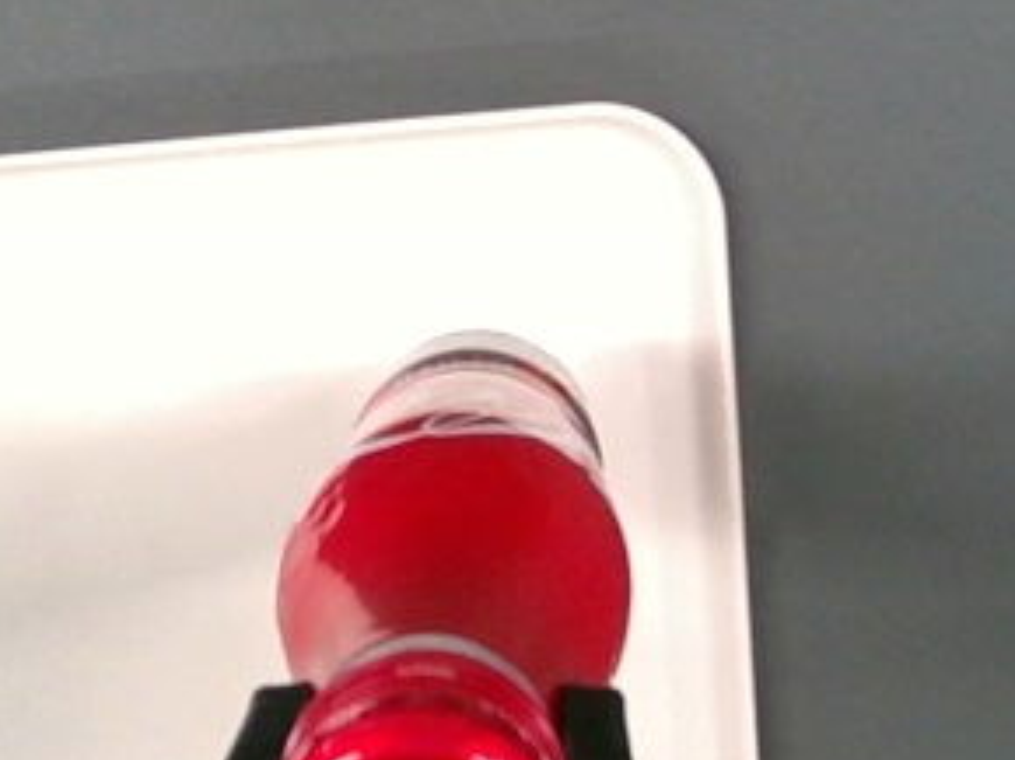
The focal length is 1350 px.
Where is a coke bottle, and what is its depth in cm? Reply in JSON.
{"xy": [456, 576], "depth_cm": 15.4}
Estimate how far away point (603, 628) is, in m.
0.165
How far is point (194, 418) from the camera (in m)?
0.361
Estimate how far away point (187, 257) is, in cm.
35.4
